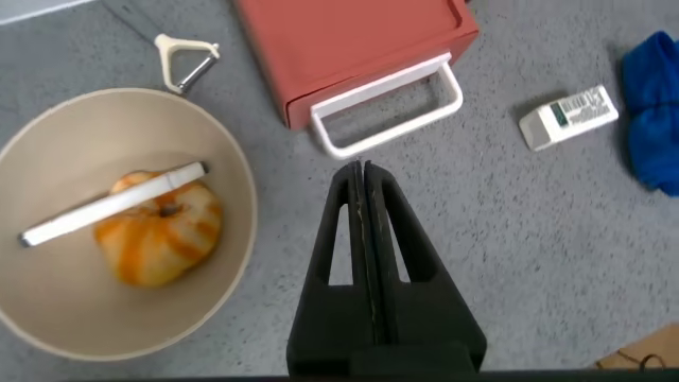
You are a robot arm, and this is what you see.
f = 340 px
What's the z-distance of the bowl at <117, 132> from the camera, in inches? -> around 11.8in
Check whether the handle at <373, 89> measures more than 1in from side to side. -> yep
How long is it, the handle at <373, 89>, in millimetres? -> around 148mm
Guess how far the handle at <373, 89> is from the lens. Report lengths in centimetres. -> around 32.9cm
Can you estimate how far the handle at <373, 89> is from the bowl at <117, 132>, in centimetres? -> around 23.6cm
